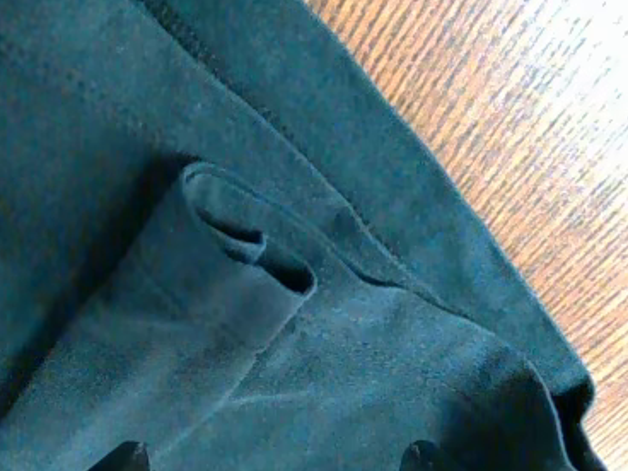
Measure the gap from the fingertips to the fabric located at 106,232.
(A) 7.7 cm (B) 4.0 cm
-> A
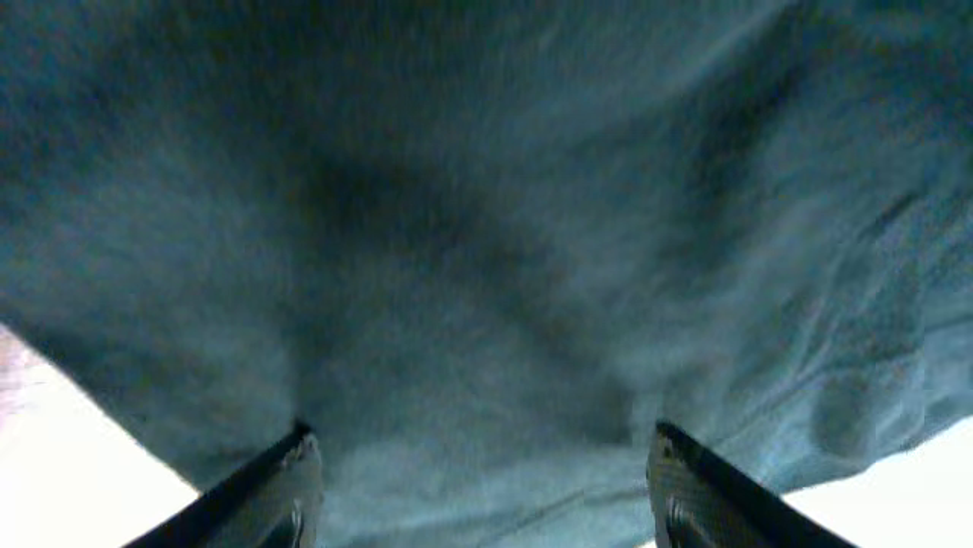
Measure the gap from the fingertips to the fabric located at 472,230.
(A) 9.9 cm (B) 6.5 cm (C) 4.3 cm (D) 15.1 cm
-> C
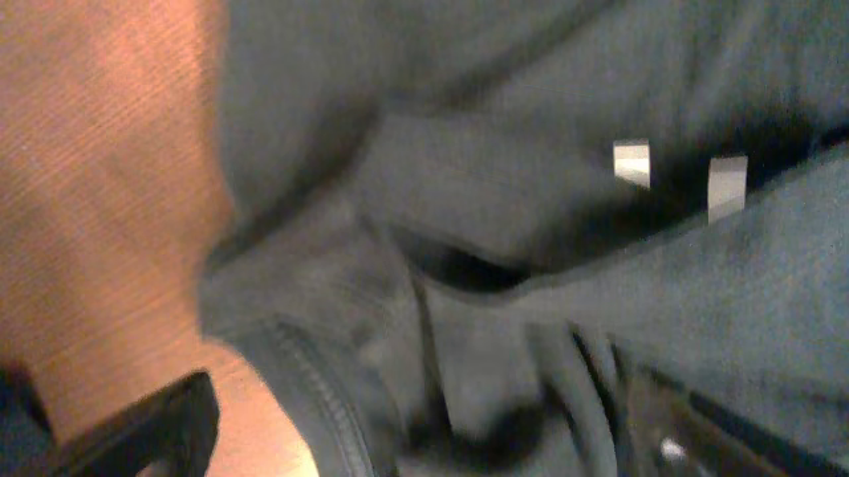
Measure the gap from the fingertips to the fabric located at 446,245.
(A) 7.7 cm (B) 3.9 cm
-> A
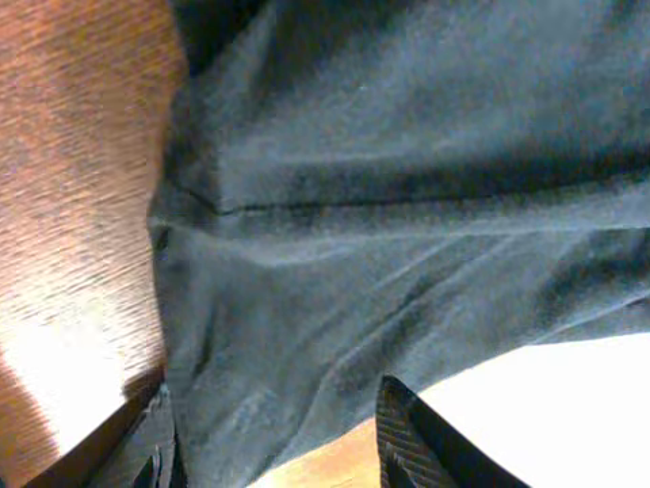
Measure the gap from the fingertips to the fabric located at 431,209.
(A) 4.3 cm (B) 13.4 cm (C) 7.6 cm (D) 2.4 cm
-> C
